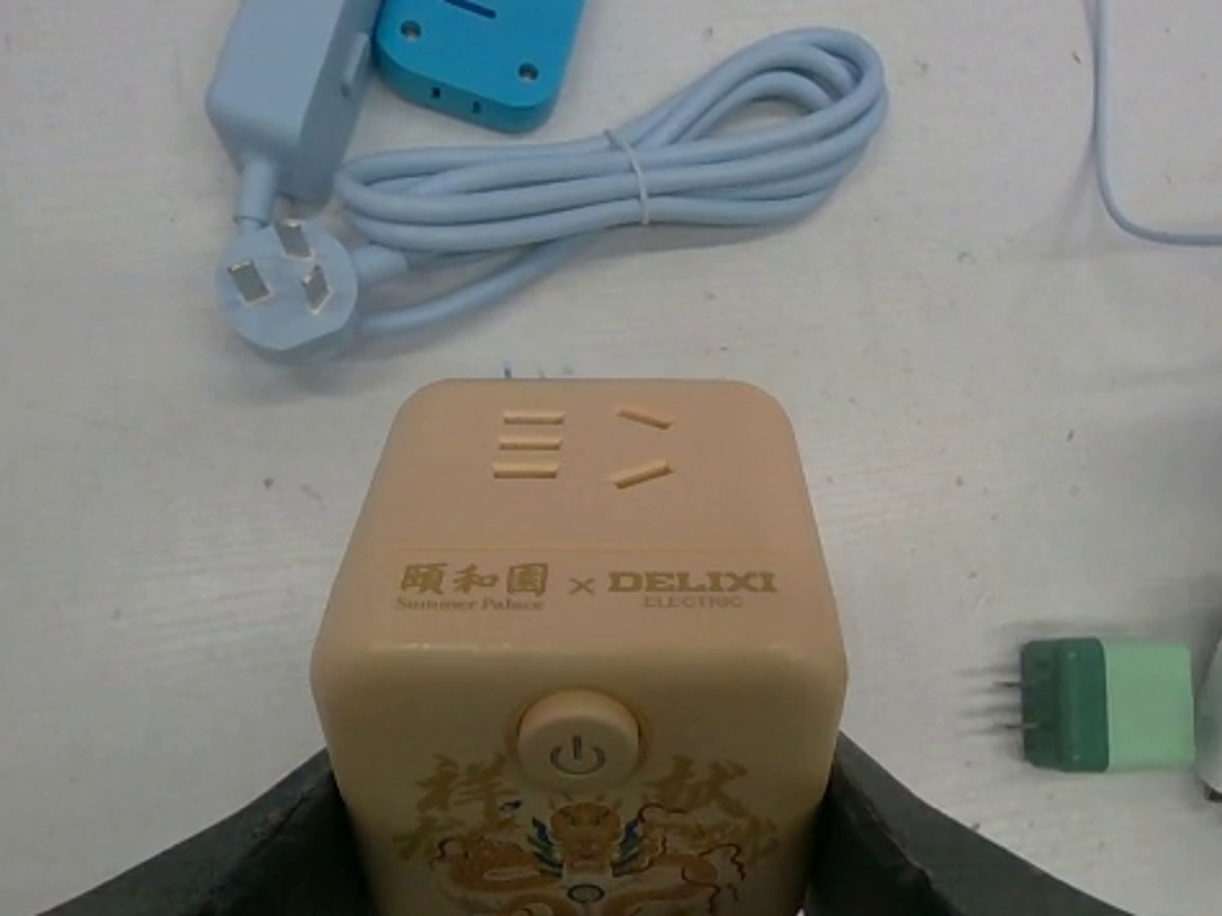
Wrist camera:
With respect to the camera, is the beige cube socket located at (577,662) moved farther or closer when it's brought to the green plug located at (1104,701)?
farther
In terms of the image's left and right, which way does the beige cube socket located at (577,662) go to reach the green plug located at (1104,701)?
right
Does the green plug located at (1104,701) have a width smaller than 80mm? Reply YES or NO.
YES
